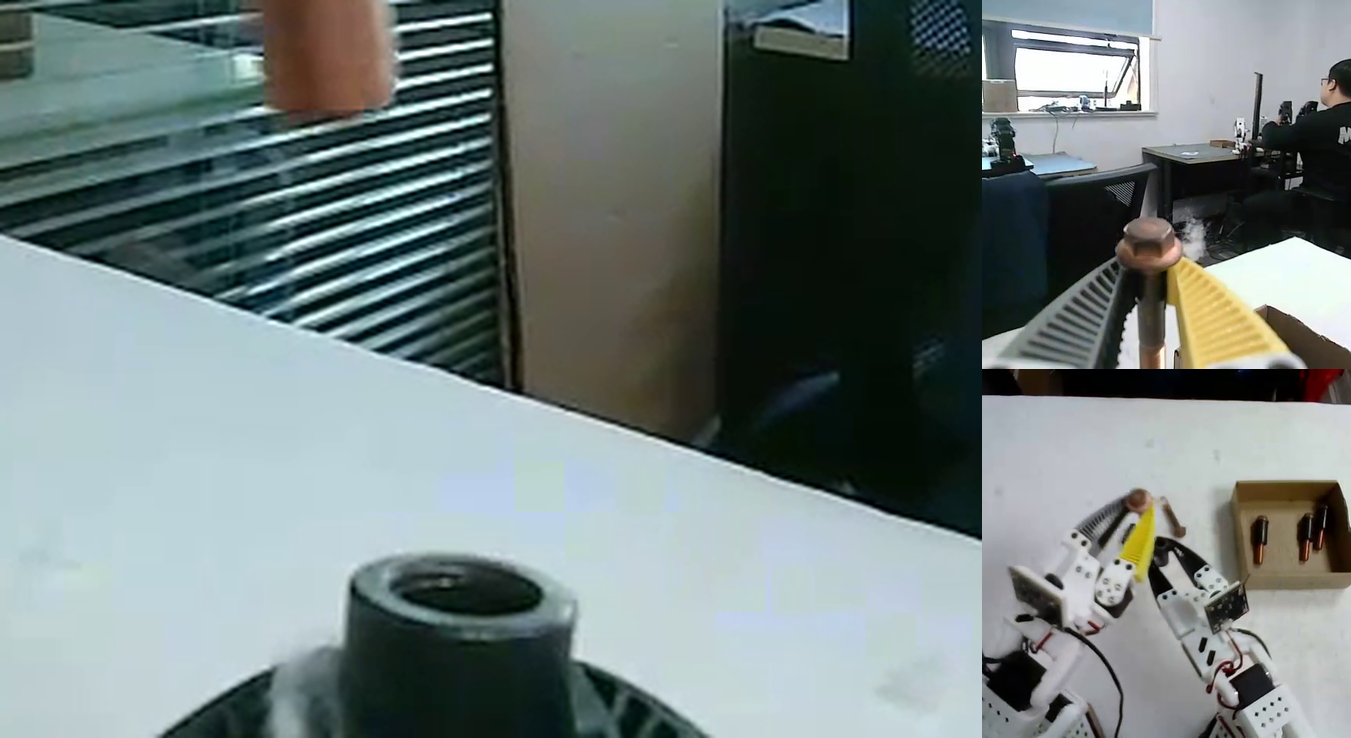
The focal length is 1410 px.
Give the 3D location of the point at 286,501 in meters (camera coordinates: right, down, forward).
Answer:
(-0.067, 0.043, 0.461)

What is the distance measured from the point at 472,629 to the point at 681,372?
1.85 metres

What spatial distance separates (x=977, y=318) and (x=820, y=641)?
0.18m

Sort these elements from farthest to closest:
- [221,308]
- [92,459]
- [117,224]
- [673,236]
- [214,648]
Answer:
[673,236], [117,224], [221,308], [92,459], [214,648]

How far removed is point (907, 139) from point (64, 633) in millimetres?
409

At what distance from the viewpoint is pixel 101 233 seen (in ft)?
3.64

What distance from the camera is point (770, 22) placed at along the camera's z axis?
2.08 metres

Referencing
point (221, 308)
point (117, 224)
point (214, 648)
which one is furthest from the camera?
point (117, 224)

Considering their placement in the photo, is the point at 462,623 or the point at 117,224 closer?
the point at 462,623

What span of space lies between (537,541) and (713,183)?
1520 mm

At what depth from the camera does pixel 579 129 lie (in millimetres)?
1555

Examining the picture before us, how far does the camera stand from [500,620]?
11.5cm

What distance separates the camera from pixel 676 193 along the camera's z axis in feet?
5.95

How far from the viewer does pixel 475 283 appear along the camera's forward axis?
1536mm

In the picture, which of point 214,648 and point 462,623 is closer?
point 462,623

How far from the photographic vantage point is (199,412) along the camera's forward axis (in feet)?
1.70

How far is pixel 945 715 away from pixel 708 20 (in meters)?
1.51

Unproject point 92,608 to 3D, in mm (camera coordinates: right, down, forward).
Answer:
(-111, 66, 391)

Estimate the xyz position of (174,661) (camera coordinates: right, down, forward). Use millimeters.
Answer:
(-84, 77, 369)

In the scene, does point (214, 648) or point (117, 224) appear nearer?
point (214, 648)

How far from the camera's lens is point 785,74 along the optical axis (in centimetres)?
203.7

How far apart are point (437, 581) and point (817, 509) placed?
37.9 cm

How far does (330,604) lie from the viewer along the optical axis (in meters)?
0.40
